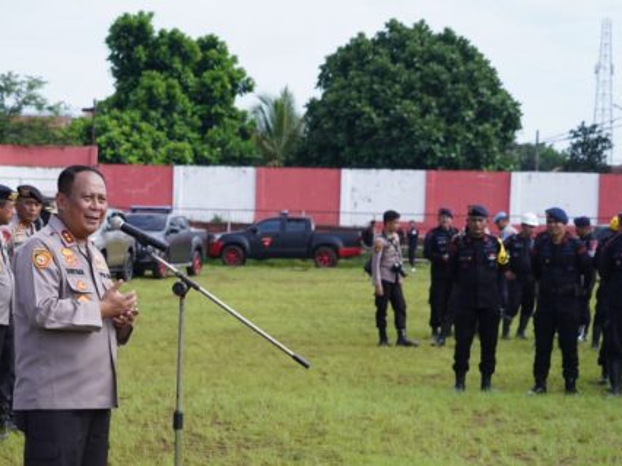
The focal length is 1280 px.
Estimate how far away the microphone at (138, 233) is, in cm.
591.8
